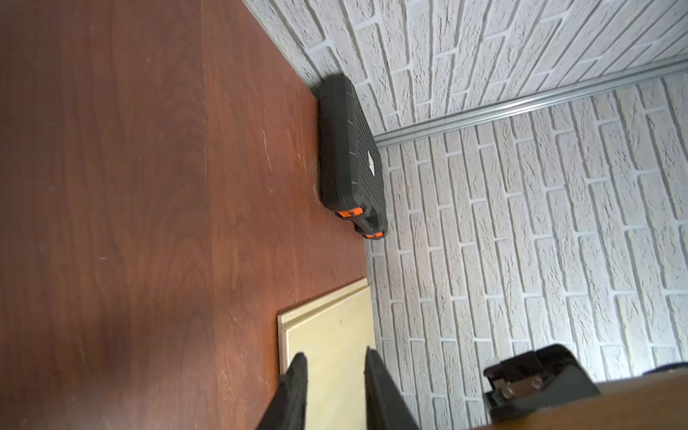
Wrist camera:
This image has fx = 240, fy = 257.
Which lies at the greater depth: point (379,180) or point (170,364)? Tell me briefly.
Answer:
Farther: point (379,180)
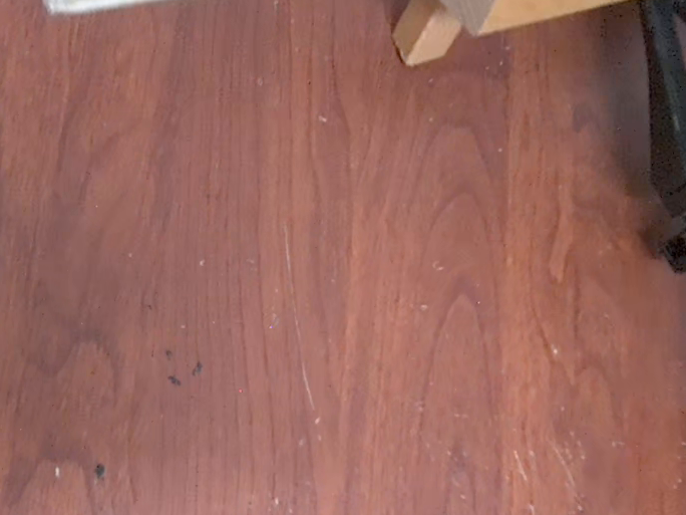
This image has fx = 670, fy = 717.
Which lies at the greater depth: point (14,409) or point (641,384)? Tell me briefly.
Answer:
Farther: point (641,384)
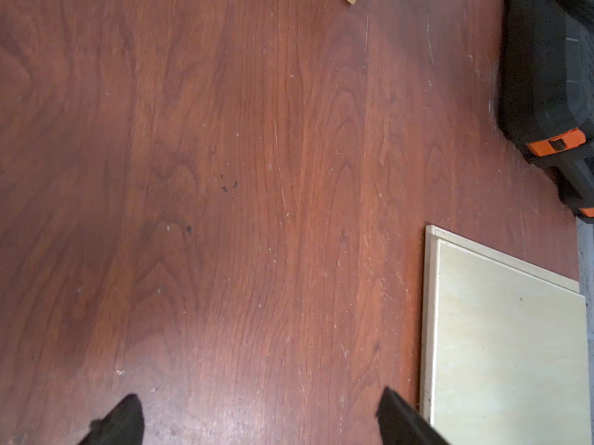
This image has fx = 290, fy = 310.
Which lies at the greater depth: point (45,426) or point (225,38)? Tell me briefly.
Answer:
Farther: point (225,38)
